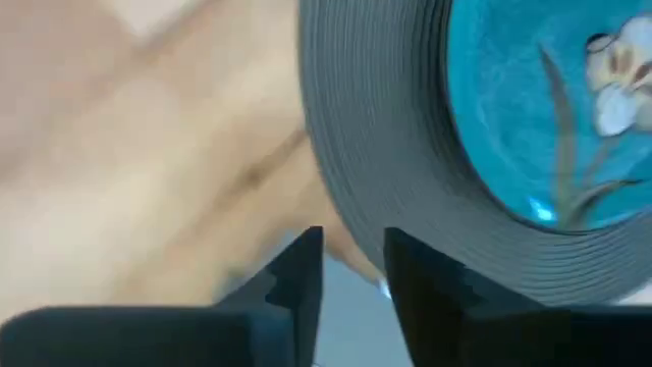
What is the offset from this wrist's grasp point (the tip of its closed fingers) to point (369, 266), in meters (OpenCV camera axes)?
(0.015, 0.030, 0.091)

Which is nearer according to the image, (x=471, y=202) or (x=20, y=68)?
(x=20, y=68)

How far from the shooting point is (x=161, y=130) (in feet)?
0.523

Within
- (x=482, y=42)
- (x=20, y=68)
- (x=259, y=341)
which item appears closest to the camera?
(x=259, y=341)

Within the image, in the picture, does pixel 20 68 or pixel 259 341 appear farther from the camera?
pixel 20 68

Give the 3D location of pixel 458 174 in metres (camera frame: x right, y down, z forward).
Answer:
(0.080, -0.007, 0.202)

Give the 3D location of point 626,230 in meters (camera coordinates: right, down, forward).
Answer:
(0.230, 0.035, 0.253)

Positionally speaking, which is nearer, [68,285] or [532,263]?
[68,285]

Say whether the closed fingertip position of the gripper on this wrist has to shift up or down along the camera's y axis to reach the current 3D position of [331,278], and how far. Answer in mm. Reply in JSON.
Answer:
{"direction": "down", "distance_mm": 35}

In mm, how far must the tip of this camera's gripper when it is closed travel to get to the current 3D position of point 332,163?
82

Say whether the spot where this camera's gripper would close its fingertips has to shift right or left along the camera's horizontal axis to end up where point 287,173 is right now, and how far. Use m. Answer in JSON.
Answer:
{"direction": "left", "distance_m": 0.032}

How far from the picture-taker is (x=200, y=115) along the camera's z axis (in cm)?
16.3

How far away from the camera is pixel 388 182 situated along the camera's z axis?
0.195 m

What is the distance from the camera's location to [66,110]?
148 millimetres

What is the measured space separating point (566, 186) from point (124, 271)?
27.3cm

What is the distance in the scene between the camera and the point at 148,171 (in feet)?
0.527

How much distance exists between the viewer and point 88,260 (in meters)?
0.160

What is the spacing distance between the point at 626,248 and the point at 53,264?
0.378m

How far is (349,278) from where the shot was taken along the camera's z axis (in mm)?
197

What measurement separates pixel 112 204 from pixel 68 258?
0.109ft

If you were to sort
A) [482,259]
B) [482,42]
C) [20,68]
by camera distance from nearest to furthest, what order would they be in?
[20,68], [482,42], [482,259]

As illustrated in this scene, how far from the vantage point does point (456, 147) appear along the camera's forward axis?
7.78 inches

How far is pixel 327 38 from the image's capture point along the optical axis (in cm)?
17.3

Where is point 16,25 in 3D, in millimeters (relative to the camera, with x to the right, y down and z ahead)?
(-132, -68, 139)

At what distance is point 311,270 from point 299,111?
0.116 m

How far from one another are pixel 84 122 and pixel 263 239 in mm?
101

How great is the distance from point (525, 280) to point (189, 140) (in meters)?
0.239
